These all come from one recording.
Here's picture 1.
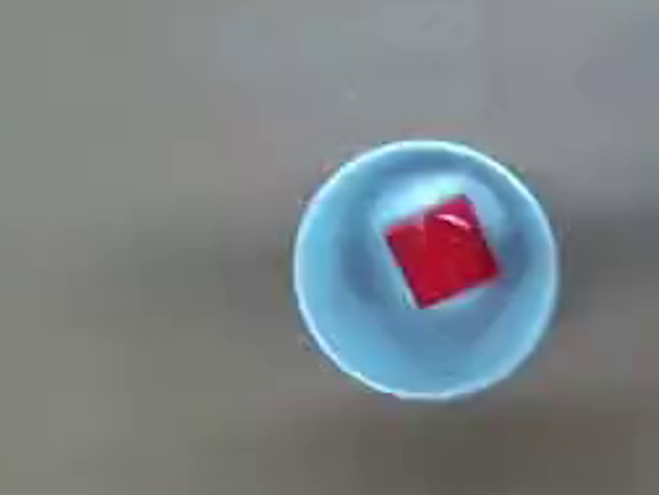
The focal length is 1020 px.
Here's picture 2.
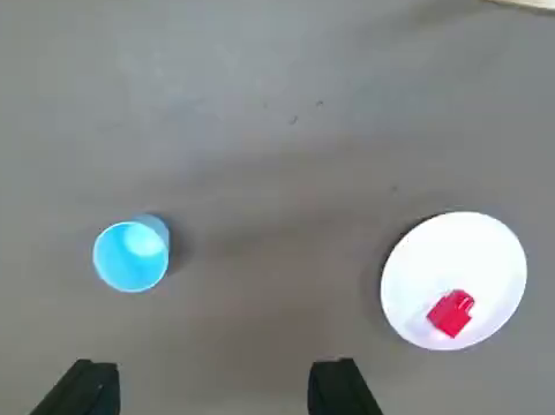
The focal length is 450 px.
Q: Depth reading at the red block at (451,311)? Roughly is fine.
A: ~0.56 m
